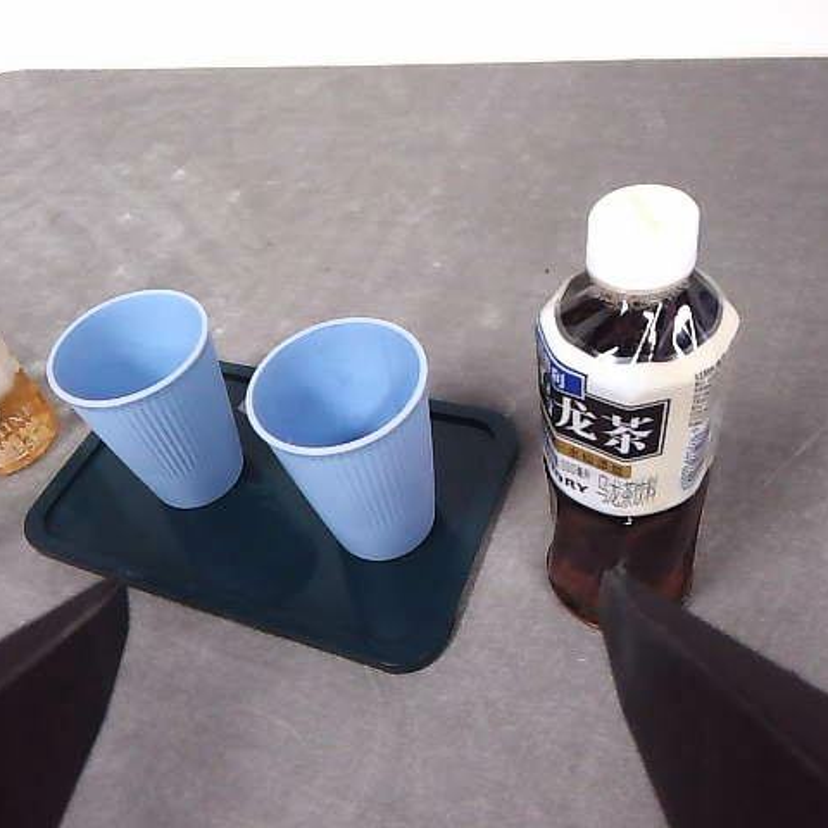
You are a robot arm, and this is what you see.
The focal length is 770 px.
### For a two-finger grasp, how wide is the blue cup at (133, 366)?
7.3 cm

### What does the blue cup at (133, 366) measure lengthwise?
11.8 cm

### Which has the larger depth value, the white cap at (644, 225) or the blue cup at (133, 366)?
the blue cup

